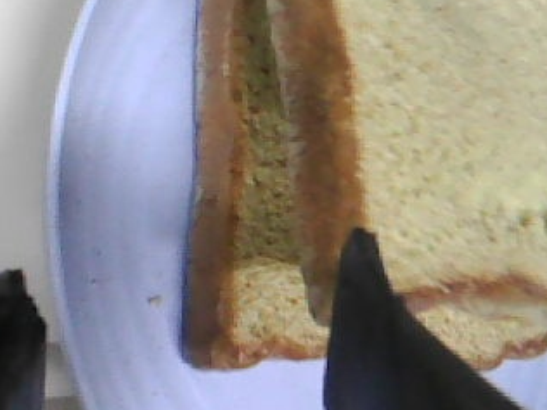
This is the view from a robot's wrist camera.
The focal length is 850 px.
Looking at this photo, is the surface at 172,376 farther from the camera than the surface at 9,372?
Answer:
Yes
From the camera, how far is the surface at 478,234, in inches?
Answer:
~8.0 in
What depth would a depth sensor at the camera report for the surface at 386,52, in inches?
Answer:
~7.7 in
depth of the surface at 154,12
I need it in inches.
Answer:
~8.8 in
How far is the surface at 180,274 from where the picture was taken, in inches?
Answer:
~8.8 in
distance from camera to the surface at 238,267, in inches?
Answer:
~8.4 in
